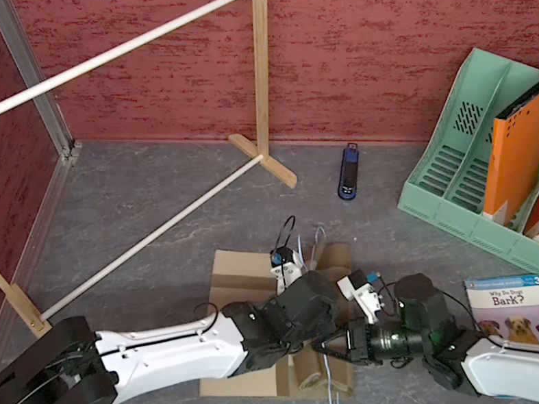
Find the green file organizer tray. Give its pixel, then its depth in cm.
(445, 183), 115.1 cm
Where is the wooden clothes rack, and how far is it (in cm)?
(37, 320), 89.6 cm
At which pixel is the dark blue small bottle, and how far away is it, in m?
(347, 187), 1.120 m
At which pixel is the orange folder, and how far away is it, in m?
(518, 140), 0.872 m
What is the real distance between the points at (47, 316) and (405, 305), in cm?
65.3
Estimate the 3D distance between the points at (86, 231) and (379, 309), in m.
0.64
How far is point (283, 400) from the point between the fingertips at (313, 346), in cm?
11.8
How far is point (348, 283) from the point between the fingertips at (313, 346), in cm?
11.8
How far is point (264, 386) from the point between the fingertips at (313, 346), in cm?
12.2
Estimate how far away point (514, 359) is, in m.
0.58
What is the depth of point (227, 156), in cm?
121.0
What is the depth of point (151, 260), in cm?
102.8
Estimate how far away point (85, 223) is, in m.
1.08
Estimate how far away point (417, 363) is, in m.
0.90
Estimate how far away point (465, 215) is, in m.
1.00
